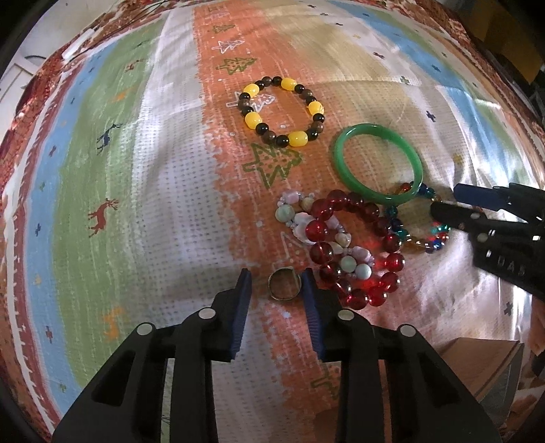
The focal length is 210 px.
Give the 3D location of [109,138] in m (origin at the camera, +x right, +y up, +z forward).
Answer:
(-0.163, 0.085, 0.142)

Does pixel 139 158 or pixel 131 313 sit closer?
pixel 131 313

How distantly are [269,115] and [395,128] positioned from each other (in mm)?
115

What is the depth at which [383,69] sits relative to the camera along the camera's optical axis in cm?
17.9

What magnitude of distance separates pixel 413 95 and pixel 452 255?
181 mm

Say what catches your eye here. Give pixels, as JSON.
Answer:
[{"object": "red bead bracelet", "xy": [357, 245]}, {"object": "pale stone bracelet", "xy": [327, 235]}, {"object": "multicoloured bead bracelet", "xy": [422, 235]}, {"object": "small brass ring", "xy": [284, 284]}, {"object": "green bangle", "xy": [378, 164]}, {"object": "yellow-and-dark bead bracelet", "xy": [282, 112]}]

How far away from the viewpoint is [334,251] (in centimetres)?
12.2

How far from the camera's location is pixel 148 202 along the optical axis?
12.6 cm

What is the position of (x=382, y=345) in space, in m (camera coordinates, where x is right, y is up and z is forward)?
(0.038, -0.043, 0.059)

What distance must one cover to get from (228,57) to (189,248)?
21.4 cm

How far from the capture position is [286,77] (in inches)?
6.56

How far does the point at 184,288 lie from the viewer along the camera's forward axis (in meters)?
0.113

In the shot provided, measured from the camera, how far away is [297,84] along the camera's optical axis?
0.540 ft

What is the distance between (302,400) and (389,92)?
0.282m

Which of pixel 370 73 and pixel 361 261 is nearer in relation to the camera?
pixel 361 261

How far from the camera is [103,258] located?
11.4 centimetres

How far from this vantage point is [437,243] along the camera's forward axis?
126mm

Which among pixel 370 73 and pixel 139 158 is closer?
pixel 139 158
